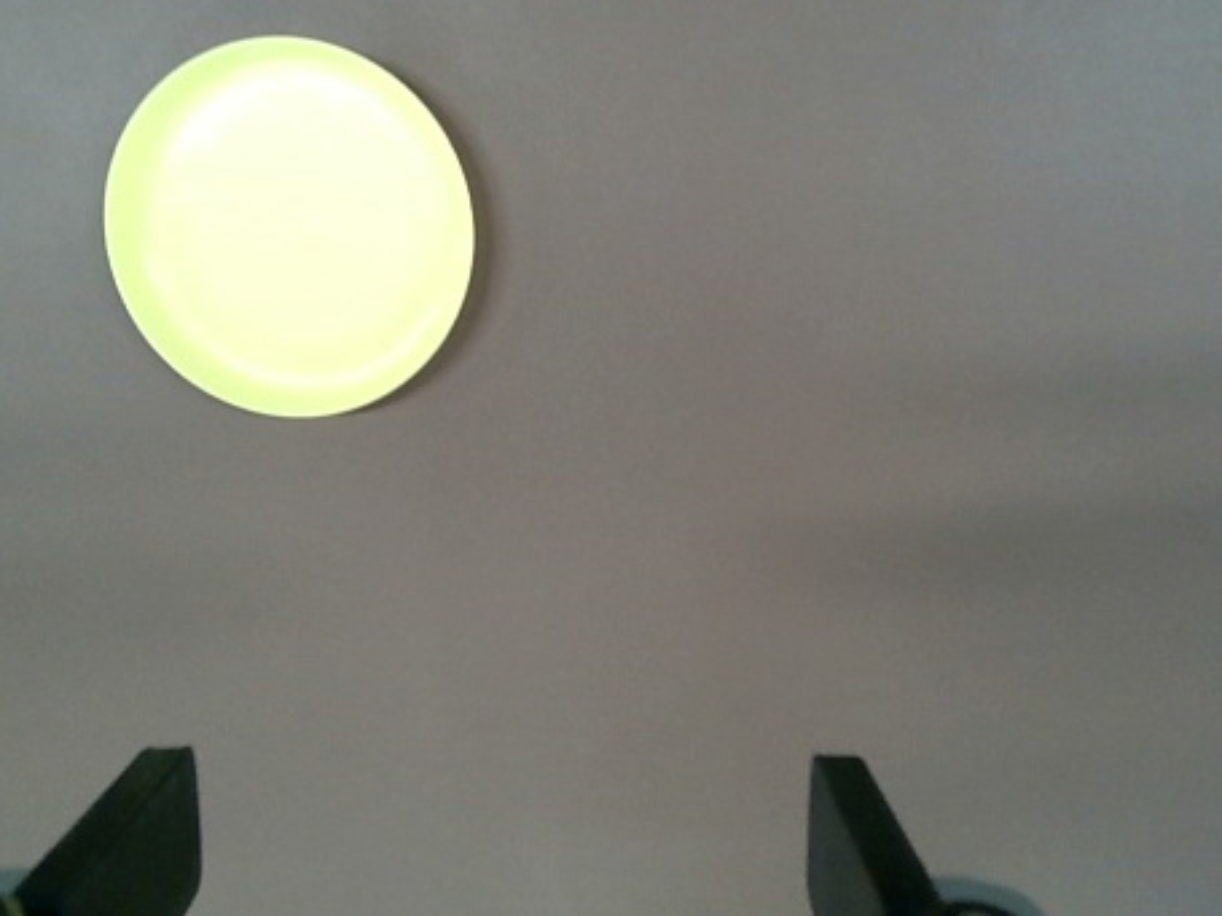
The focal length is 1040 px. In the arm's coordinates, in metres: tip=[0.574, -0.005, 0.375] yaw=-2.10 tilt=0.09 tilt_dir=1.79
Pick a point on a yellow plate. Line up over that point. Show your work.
Yellow plate: at (288, 200)
Spot straight below the gripper: (605, 384)
Error right in the image ≈ -0.158 m
Error up in the image ≈ 0.095 m
Image right, in the arm's axes = (cos(yaw), sin(yaw)) = (cos(-2.10), sin(-2.10)) = (-0.505, -0.863)
Image up, in the arm's axes = (-sin(yaw), cos(yaw)) = (0.863, -0.505)
Move = error right × image right + error up × image up = -0.158 × (-0.505, -0.863) + 0.095 × (0.863, -0.505) = (0.162, 0.088) m
New position = tip + move = (0.574, -0.005) + (0.162, 0.088) = (0.736, 0.083) m
Distance to move = √(0.162² + 0.088²) = 0.184 m
Lined up before moving (within 0.02 m)? 0.184 ≥ 0.02, so no
